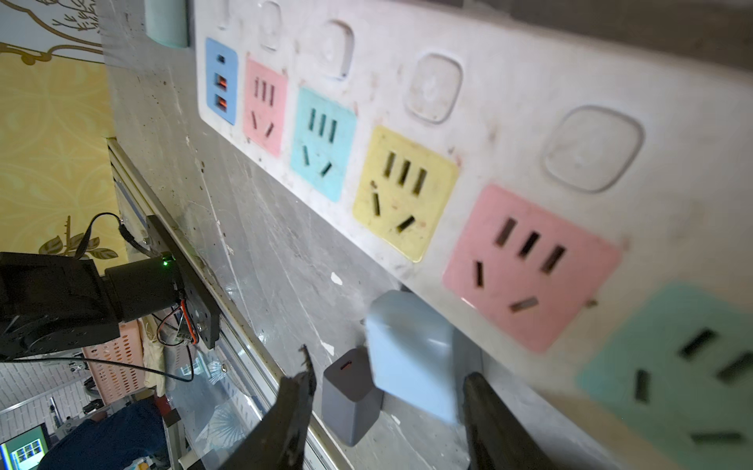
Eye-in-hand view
What's the fingertip-to-target distance if the target is the blue cube socket at (x=325, y=123)? Report lengths in centimeters. Approximately 9.4 centimeters
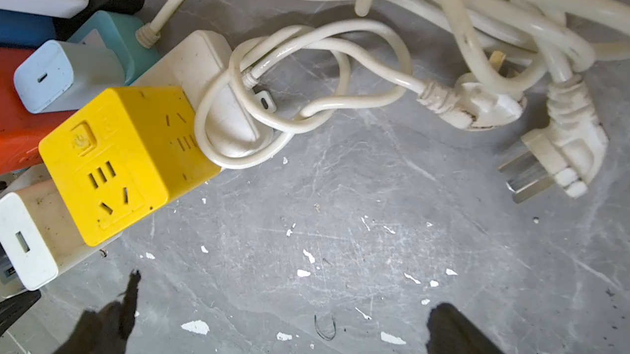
What's the fingertip-to-target distance if the target is the plug at (x=564, y=155)? Report lengths in centimeters. Approximately 15.3 centimeters
